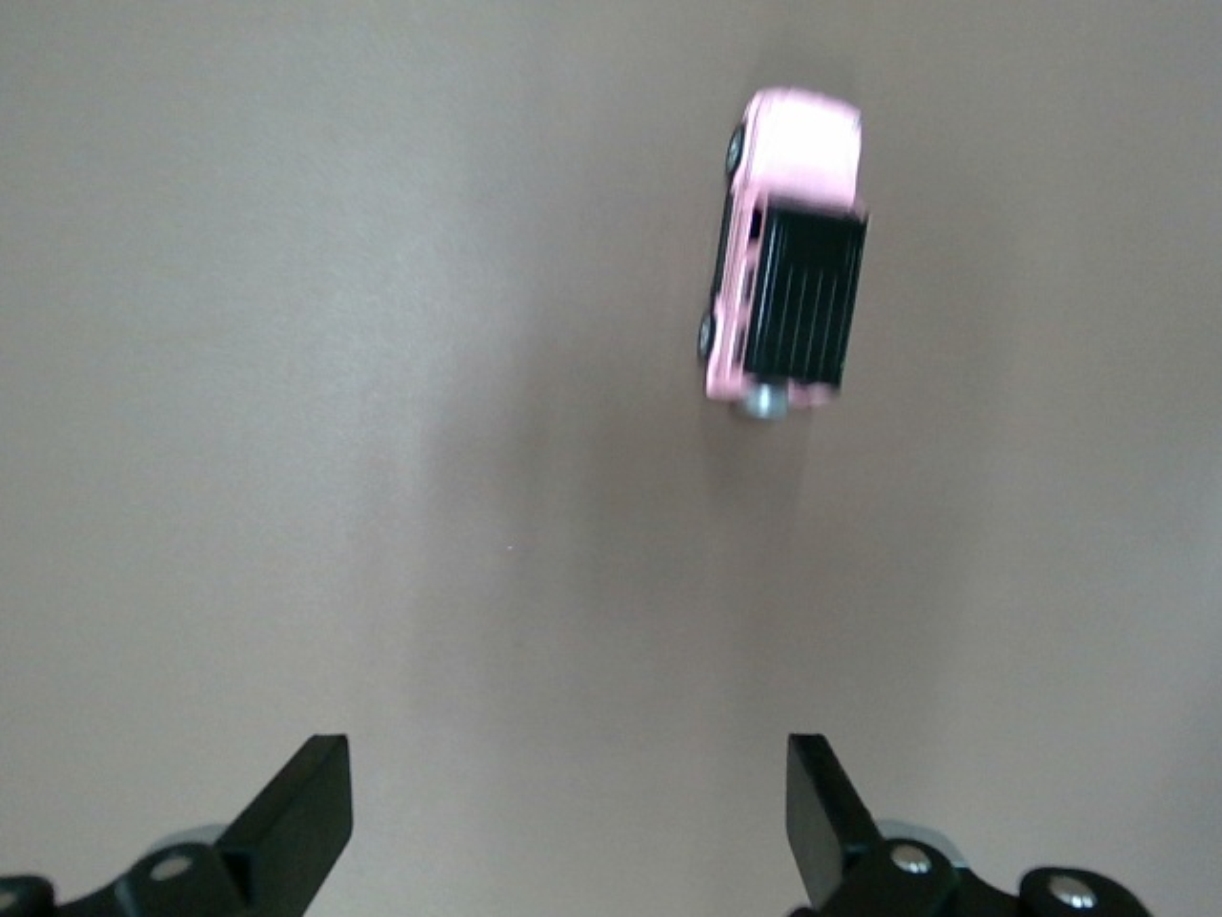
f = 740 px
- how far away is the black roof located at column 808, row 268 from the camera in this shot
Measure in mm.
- The camera is 279 millimeters from the black roof located at column 808, row 268.
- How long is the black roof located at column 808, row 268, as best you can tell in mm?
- Approximately 62 millimeters.
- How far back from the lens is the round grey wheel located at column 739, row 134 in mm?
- About 310 millimeters.
